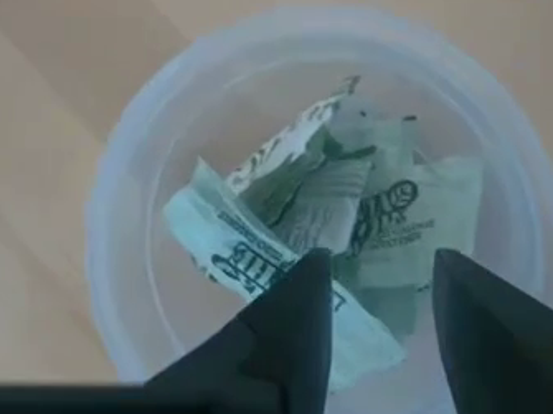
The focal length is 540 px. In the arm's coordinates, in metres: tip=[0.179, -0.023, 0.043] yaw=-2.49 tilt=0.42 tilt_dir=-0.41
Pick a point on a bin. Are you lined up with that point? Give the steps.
Bin: pixel (329, 215)
Going straight down, the gripper lands at: (387, 260)
Error right in the image ≈ -0.012 m
Error up in the image ≈ 0.010 m
Image right, in the arm's axes = (cos(yaw), sin(yaw)) = (cos(-2.49), sin(-2.49)) = (-0.795, -0.606)
Image up, in the arm's axes = (-sin(yaw), cos(yaw)) = (0.606, -0.795)
Move = error right × image right + error up × image up = -0.012 × (-0.795, -0.606) + 0.010 × (0.606, -0.795) = (0.016, -0.001) m
Target = tip + move = (0.179, -0.023) + (0.016, -0.001) = (0.195, -0.024) m
Length of the move = √(0.016² + (-0.001)²) = 0.016 m
Lined up (within 0.02 m)? 0.016 < 0.02, so yes
